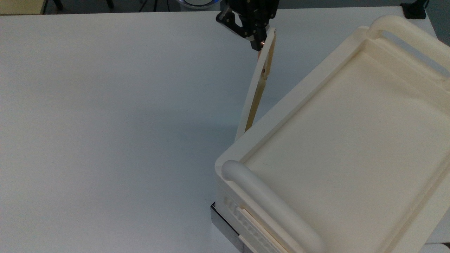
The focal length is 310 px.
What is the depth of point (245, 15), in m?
0.53
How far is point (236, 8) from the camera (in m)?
0.51
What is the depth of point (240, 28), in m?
0.54
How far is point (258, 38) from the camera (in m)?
0.57
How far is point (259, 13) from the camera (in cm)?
54.3
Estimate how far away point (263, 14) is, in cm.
54.2
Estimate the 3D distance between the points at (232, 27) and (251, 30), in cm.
4.4
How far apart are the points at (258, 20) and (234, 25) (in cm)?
6.5
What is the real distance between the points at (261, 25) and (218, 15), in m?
0.09
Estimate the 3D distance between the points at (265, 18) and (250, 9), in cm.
4.4
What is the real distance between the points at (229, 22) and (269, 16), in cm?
8.8
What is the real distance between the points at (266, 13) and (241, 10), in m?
0.05
